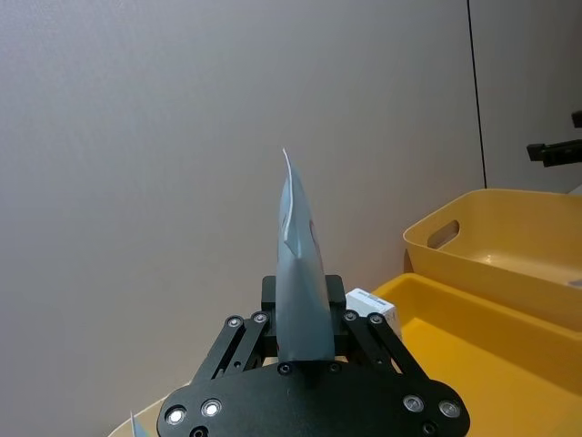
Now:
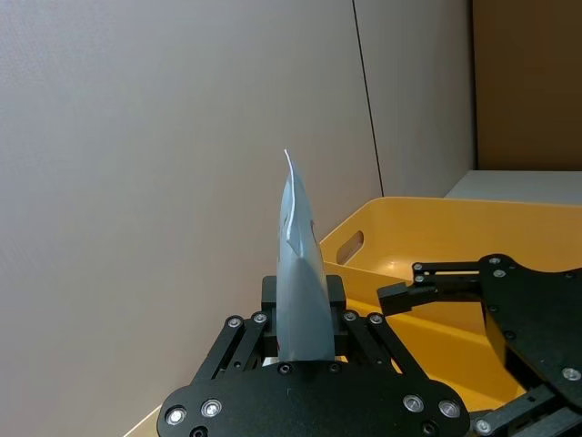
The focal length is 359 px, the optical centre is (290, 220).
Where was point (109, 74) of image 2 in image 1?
[241, 75]
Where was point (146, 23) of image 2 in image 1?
[271, 32]
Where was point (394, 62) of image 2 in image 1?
[510, 48]
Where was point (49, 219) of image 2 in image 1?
[193, 185]
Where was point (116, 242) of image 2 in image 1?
[237, 207]
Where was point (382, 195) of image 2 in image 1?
[485, 186]
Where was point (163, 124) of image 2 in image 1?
[278, 114]
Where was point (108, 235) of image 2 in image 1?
[232, 200]
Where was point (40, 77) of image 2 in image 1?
[195, 80]
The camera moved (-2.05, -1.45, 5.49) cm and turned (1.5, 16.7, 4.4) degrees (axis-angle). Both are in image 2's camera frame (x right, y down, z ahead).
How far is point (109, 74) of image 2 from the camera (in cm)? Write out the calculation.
Same point in image 1: (241, 75)
Lens distortion: small
With the camera's turn undone = (241, 75) rotated by (-1.5, -16.7, -4.4) degrees = (116, 82)
Disparity in y = 82 - 74 = 8 px, too small to triangulate
Depth ≈ 28.2 cm
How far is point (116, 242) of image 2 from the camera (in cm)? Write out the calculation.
Same point in image 1: (237, 207)
Lens distortion: small
With the camera's turn undone = (237, 207) rotated by (-1.5, -16.7, -4.4) degrees = (121, 224)
Disparity in y = 224 - 242 = -18 px
Pixels from centre = 224 - 220 = 4 px
Depth = (focal length * move down - pixels from centre * move ahead) / disparity = (359 * (-1.45) - 4 * 5.49) / (-18) = (-520.55 - 21.96) / (-18) = -542.51 / (-18) = 30.1 cm
